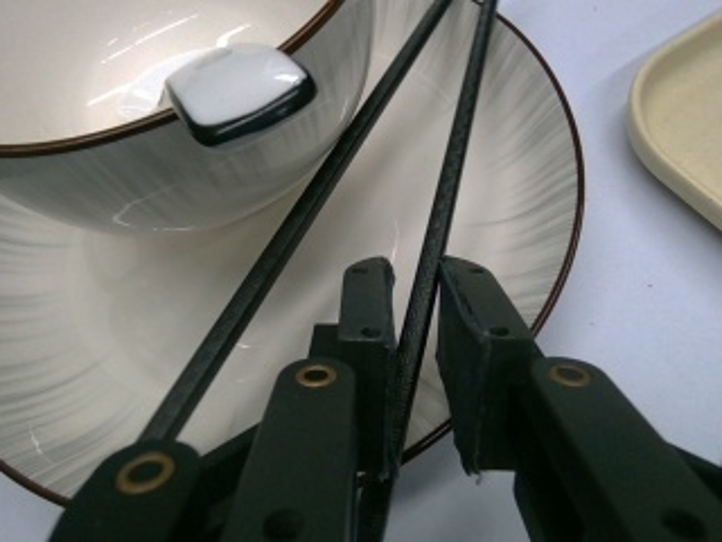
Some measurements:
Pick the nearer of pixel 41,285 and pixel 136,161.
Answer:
pixel 136,161
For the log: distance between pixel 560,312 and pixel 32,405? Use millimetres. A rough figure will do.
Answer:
142 mm
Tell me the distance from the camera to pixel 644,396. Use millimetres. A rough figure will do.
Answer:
123 mm
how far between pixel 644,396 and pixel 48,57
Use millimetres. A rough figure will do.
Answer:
187 mm
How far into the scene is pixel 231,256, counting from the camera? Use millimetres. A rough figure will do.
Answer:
152 mm
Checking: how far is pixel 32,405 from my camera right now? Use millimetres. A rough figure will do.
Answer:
124 mm
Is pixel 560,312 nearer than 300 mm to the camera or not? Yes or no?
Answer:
yes
